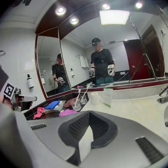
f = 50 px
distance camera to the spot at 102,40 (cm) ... 146
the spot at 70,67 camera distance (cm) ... 108
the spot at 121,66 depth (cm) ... 174
